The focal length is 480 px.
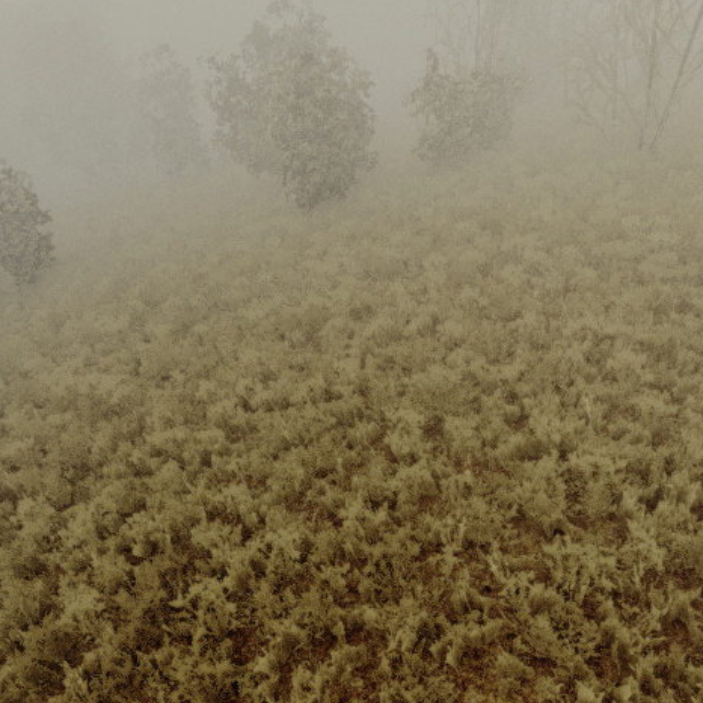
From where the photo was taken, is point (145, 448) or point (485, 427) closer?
point (485, 427)

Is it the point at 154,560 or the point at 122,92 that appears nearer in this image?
the point at 154,560

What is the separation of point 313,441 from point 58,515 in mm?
3786

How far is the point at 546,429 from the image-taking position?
5.85 metres

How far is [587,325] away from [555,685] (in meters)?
5.01

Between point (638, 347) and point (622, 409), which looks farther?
point (638, 347)

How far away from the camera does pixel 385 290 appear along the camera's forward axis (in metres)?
11.1

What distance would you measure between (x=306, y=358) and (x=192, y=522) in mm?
3490

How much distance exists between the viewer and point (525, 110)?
25.2 m

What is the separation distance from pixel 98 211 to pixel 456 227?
25380 millimetres

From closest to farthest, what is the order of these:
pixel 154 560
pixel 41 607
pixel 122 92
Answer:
1. pixel 154 560
2. pixel 41 607
3. pixel 122 92

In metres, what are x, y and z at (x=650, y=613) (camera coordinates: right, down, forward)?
(2.46, 2.16, 4.03)

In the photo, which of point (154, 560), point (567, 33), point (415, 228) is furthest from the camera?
point (567, 33)

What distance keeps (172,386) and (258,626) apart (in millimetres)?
5840

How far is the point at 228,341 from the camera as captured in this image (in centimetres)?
1049

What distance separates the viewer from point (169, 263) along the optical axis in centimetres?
1616

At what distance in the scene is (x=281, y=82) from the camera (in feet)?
53.8

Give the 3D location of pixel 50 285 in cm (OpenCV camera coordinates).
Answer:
(-1102, -239, 1720)

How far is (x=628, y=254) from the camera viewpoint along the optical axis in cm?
936

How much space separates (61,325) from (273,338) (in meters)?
7.43

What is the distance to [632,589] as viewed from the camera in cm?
447

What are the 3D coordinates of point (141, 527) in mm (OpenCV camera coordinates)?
(-2687, 2239, 5945)
